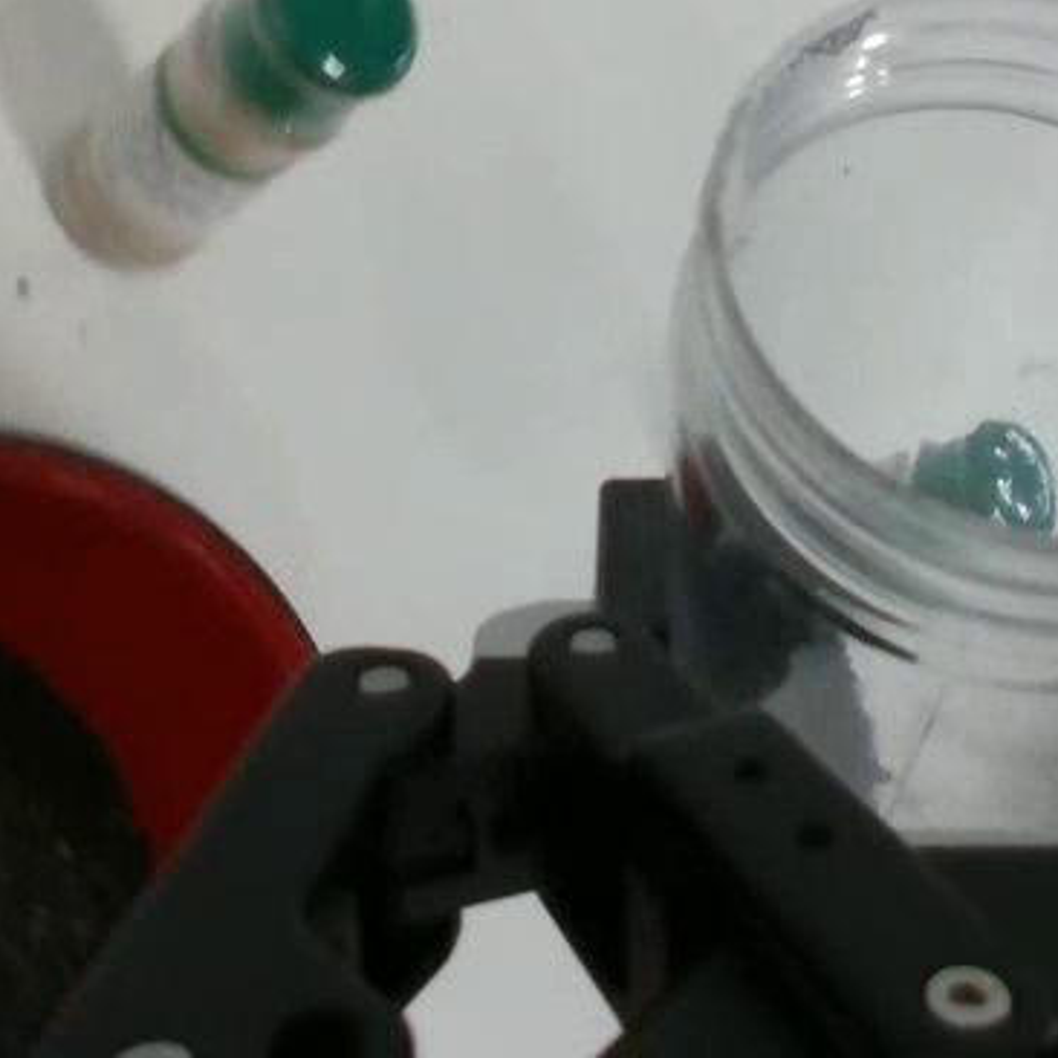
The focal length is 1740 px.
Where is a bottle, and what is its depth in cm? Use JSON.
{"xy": [241, 91], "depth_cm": 35.5}
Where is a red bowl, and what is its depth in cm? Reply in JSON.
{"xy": [39, 542], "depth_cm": 34.2}
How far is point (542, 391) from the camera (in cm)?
48.7
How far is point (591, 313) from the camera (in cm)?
50.7
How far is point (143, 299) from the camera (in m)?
0.417
